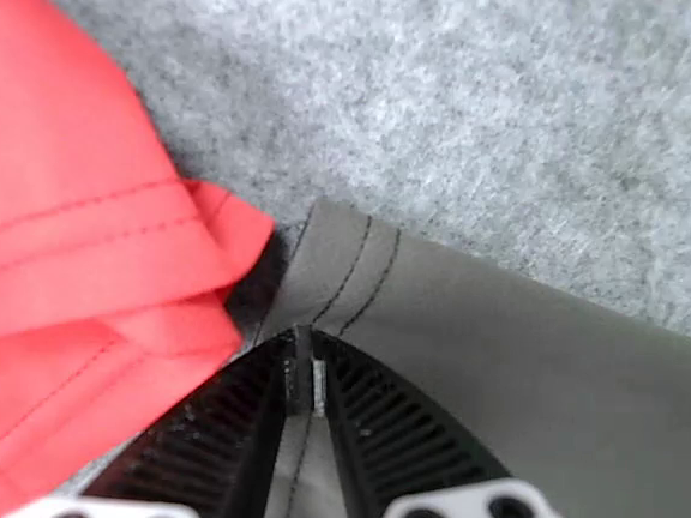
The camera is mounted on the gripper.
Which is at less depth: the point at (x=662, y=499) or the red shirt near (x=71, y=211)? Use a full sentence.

Between the point at (x=662, y=499) and the red shirt near (x=71, y=211), the one more in the foreground is the red shirt near (x=71, y=211).

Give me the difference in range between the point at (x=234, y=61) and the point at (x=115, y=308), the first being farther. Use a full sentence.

The additional distance from the camera to the point at (x=234, y=61), beyond the point at (x=115, y=308), is 2.4cm.

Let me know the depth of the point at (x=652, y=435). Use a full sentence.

From where the picture was taken, the point at (x=652, y=435) is about 12.7cm away.

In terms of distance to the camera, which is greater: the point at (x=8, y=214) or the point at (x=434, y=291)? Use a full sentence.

In terms of distance to the camera, between the point at (x=8, y=214) and the point at (x=434, y=291) the larger belongs to the point at (x=434, y=291).

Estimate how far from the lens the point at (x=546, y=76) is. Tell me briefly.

The point at (x=546, y=76) sits 11.1cm from the camera.

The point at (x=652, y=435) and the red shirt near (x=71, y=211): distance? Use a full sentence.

The distance from the point at (x=652, y=435) to the red shirt near (x=71, y=211) is 12.9cm.

